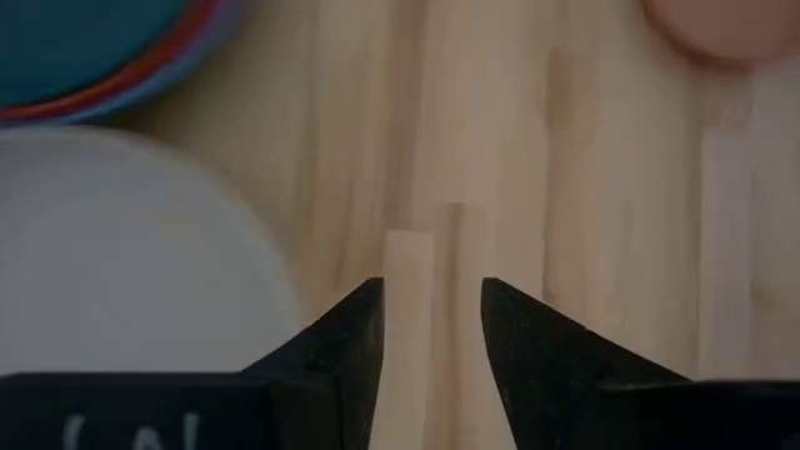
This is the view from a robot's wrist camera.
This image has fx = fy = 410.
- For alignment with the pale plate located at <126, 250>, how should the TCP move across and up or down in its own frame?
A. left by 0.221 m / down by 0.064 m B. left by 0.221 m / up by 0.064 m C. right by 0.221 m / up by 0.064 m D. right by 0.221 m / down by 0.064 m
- A
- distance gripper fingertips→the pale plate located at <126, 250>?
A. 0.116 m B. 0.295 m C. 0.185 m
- B
